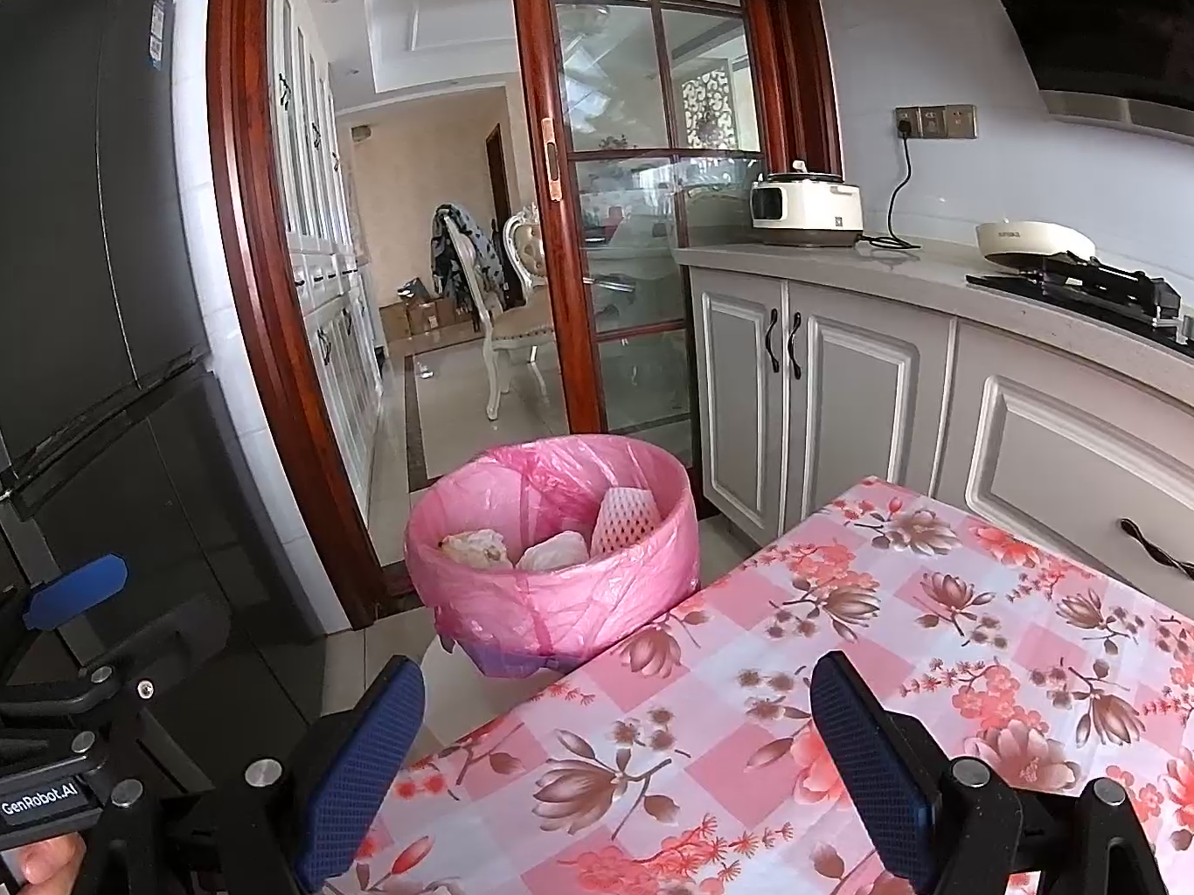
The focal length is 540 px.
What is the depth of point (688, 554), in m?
0.416
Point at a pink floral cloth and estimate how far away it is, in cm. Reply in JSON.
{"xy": [636, 876], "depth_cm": 23.4}
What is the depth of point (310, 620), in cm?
121.2
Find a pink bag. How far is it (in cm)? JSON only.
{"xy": [519, 623], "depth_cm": 36.2}
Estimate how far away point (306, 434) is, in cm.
113.1
